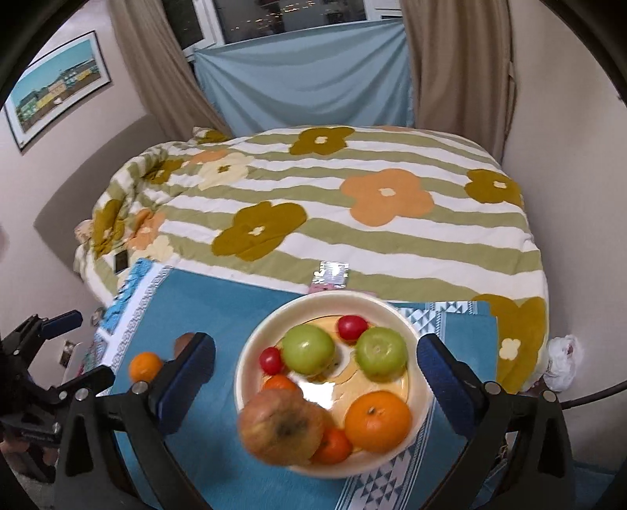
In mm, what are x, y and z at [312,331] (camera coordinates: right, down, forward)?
(-2, 61, 230)

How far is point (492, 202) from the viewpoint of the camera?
1.872ft

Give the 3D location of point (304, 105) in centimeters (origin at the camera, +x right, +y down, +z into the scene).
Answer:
(-5.9, -97.3, 120.3)

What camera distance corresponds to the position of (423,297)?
1.546 ft

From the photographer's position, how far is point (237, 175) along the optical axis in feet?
3.002

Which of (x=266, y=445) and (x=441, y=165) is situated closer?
(x=266, y=445)

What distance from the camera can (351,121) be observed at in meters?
1.231

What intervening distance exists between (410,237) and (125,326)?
67.7 cm

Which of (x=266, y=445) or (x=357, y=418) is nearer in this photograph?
(x=266, y=445)

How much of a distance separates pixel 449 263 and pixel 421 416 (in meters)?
0.422

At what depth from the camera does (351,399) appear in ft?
0.737

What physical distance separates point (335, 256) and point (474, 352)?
41.5 cm

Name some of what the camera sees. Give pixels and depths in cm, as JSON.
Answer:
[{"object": "blurred reddish-yellow apple", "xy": [280, 428], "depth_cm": 15.0}, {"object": "cream bowl", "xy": [251, 353], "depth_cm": 24.8}, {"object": "small shiny packet", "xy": [333, 271], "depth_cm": 56.3}, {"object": "blue sheet", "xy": [306, 75], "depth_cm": 103.9}, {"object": "teal cloth", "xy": [204, 314], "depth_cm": 33.1}]

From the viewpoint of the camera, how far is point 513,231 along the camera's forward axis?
479 millimetres

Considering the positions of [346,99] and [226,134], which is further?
[226,134]

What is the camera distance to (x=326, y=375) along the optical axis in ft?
0.804

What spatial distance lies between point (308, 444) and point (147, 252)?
2.959 ft

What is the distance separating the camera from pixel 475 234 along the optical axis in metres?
0.530
